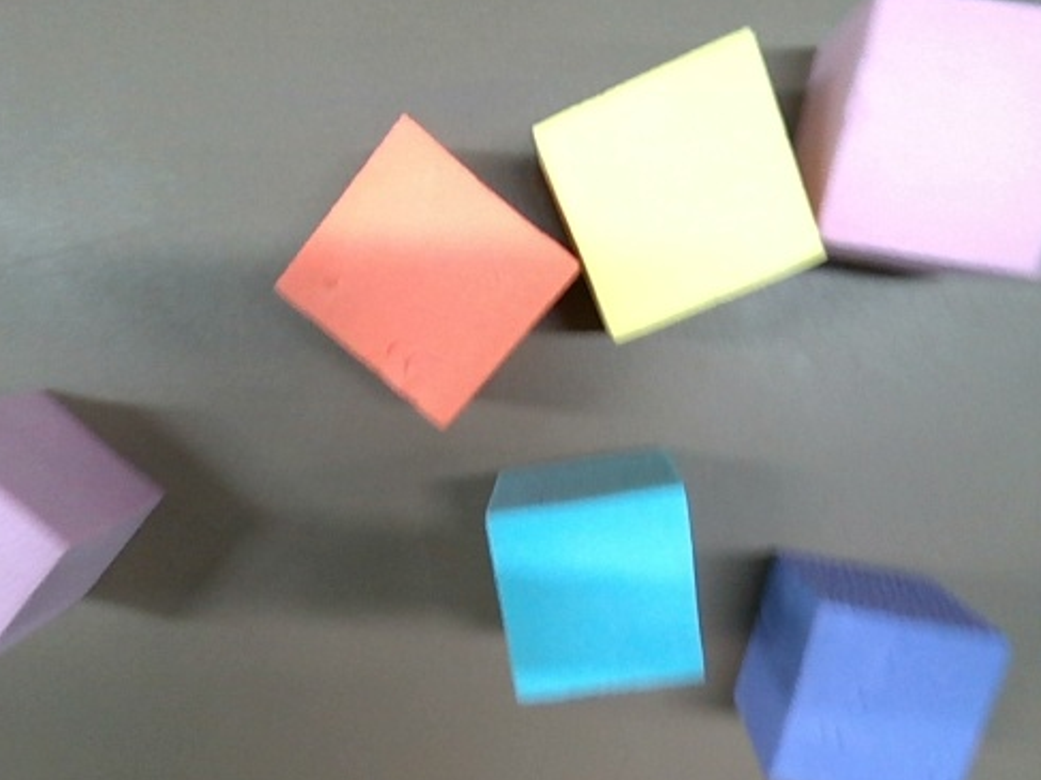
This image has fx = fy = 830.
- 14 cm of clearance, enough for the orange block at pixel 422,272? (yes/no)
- Yes.
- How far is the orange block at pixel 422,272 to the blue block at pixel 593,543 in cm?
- Approx. 9.1 cm.
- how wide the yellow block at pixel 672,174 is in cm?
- Approx. 5.9 cm.
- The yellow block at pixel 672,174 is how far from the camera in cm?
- Approx. 21.4 cm.
